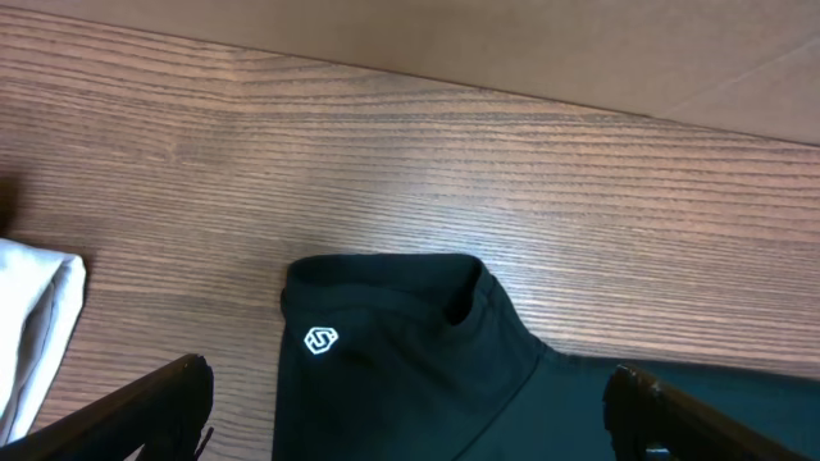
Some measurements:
1. With 20cm more along my pointing direction, would I still be short of the white logo?
No.
2. How far off is the black fabric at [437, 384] from the fingertips in each gripper direction, in centimeters?
1.6cm right / 12.1cm down / 11.4cm forward.
3. Should you shift left or right to be lined up with the white logo?
Left.
4. What distance is the pale cloth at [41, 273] from the robot's fingertips, in centimeters?
22.5cm.
